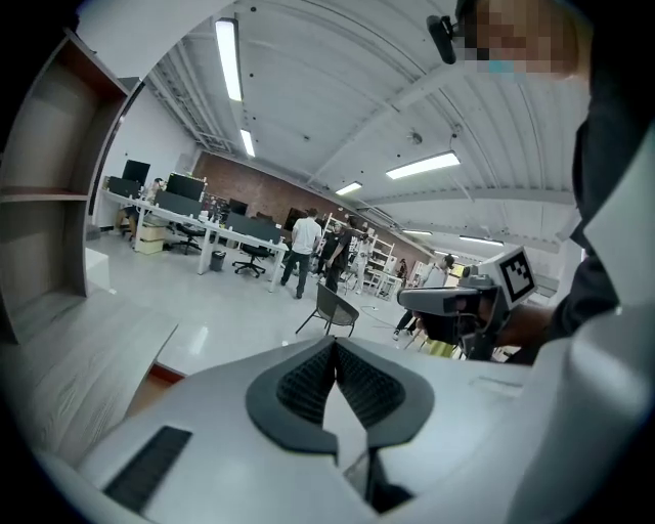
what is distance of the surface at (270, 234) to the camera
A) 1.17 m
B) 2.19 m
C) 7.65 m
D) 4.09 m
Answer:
B) 2.19 m
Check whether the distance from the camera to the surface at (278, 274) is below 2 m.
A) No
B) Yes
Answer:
A) No
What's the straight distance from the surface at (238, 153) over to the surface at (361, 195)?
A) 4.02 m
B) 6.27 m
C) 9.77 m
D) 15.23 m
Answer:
A) 4.02 m
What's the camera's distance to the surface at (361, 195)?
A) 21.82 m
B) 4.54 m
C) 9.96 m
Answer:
B) 4.54 m
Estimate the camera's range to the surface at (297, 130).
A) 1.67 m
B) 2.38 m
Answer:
B) 2.38 m
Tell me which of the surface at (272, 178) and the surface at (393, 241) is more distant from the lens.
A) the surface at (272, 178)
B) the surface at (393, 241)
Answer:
B) the surface at (393, 241)
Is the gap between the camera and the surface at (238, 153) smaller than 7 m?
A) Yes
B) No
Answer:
A) Yes
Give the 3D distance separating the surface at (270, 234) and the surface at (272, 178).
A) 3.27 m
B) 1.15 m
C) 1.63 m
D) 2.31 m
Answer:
A) 3.27 m
